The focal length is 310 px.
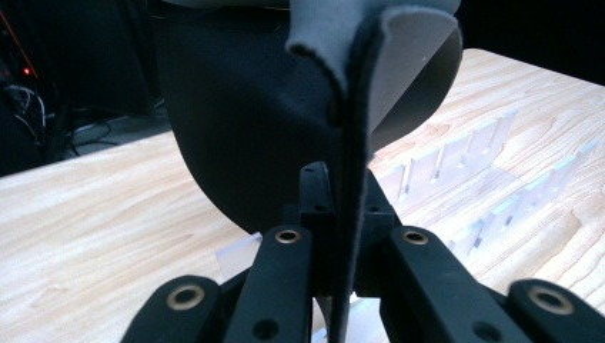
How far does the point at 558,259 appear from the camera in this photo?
239 mm

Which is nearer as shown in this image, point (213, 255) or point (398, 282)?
point (398, 282)

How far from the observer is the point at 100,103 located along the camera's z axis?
54.39 inches

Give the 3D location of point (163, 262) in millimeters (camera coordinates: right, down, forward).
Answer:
(-110, 69, 239)

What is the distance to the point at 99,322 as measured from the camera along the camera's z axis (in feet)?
0.668

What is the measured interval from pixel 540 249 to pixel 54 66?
1721 mm

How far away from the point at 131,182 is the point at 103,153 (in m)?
0.074

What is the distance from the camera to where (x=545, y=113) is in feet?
1.355

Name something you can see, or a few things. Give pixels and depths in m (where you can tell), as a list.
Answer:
- wooden table (92, 215): 0.278 m
- clear plastic divider tray (471, 172)

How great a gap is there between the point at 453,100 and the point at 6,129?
1218mm

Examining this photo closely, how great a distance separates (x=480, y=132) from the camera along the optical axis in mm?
266

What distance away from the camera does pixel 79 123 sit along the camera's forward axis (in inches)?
59.79

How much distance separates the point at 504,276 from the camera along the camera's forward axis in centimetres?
22.7

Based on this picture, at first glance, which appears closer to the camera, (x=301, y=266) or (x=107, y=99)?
(x=301, y=266)

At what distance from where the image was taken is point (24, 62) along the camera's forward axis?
1.308 meters

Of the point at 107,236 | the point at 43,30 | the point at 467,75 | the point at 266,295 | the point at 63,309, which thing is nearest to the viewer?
the point at 266,295

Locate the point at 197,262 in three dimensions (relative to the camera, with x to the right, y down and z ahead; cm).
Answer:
(-8.3, 6.9, 24.0)

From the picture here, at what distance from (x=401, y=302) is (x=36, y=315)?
0.841 feet
